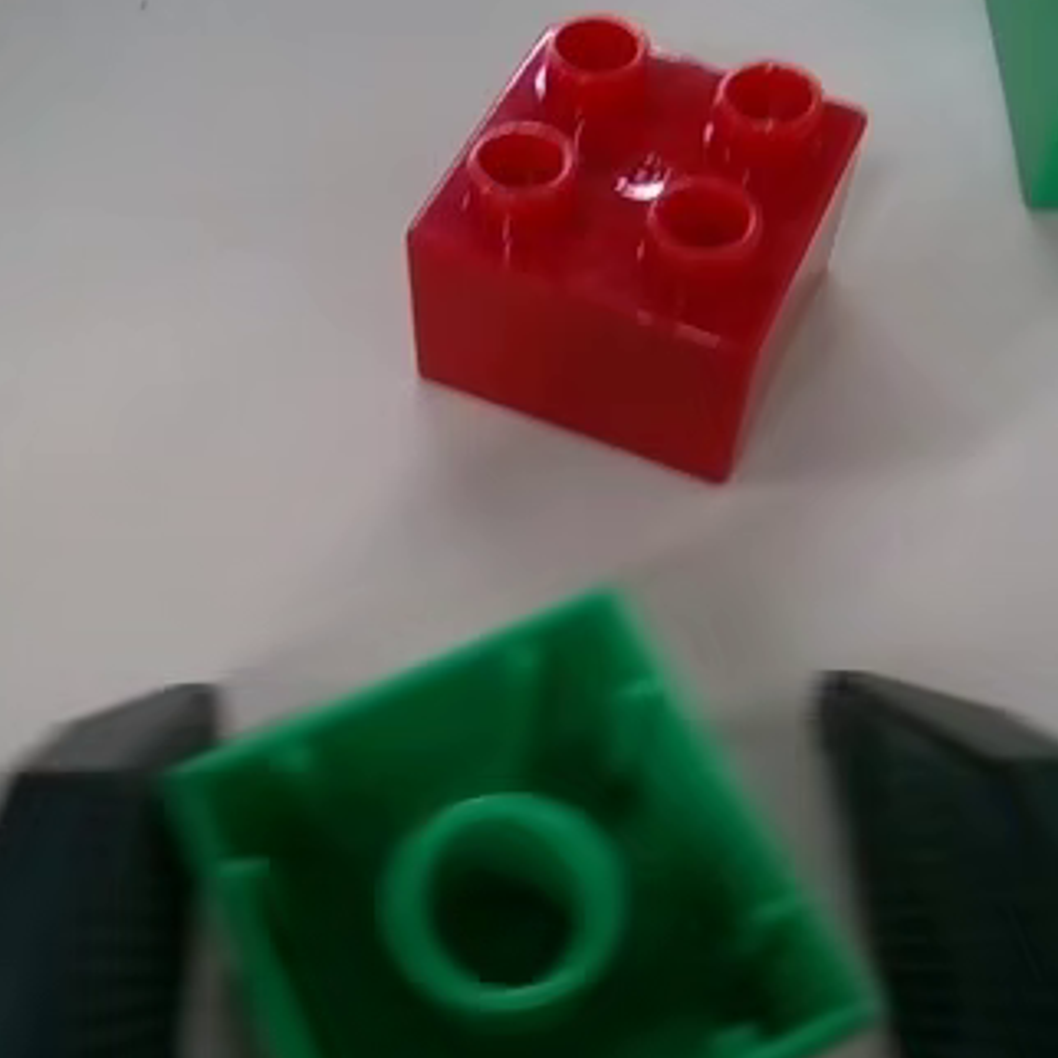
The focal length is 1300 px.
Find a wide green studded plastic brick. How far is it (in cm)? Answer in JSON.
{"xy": [527, 941], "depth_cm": 8.6}
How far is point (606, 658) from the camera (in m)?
0.086
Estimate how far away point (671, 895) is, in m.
0.085
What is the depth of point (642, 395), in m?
0.110
